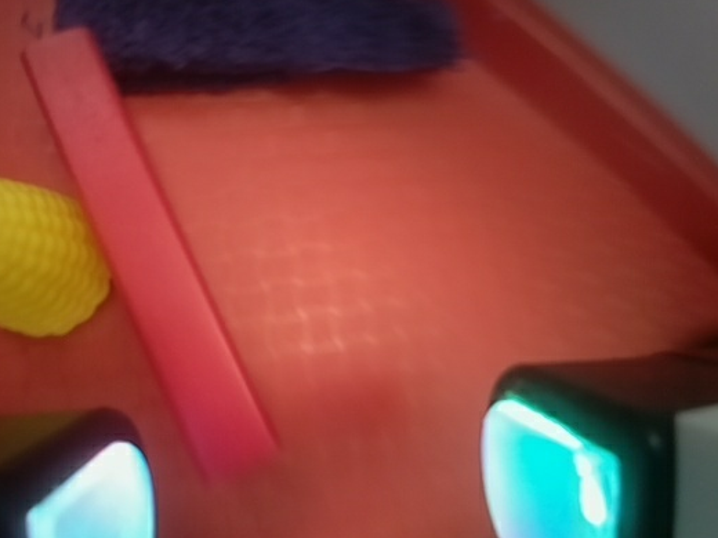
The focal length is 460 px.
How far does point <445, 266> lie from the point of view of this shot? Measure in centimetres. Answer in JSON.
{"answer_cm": 12.4}

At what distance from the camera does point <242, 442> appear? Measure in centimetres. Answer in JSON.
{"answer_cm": 7.6}

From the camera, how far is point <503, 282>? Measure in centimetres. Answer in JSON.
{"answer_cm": 12.7}

